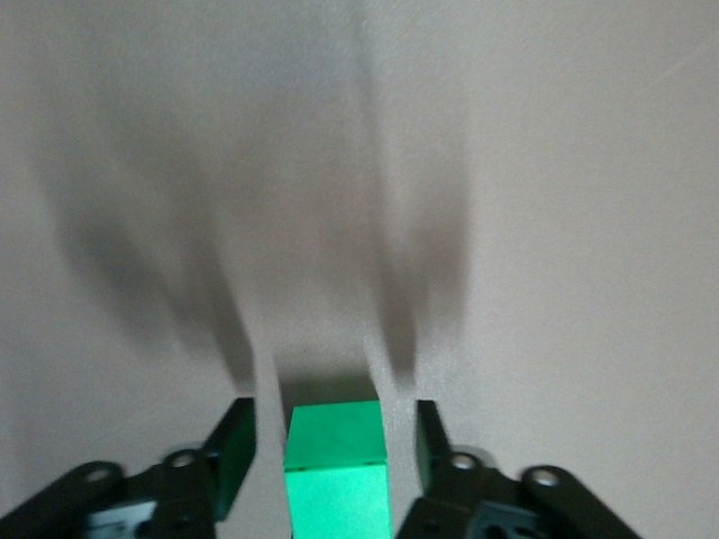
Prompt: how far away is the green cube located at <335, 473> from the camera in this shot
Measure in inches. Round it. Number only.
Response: 5

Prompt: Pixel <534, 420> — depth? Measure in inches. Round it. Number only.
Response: 7

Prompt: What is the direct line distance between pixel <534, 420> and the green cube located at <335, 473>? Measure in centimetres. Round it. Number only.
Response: 9

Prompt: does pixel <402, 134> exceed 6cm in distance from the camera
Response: yes

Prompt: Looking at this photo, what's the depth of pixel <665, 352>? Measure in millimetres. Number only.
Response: 164

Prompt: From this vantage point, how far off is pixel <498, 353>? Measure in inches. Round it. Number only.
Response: 6

